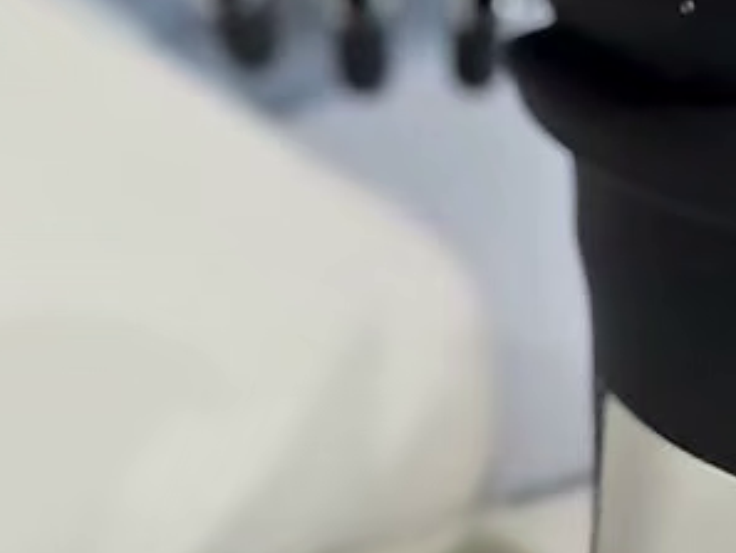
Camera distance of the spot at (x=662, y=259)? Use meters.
I'd estimate 0.082 meters.
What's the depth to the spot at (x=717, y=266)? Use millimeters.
It's roughly 78 millimeters from the lens.
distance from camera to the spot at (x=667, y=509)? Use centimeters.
9.7 centimeters or so.
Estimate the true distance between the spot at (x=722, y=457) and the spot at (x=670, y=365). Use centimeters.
About 1.3 centimeters apart.
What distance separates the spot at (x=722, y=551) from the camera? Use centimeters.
Around 9.5 centimeters.
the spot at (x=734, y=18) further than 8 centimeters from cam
no
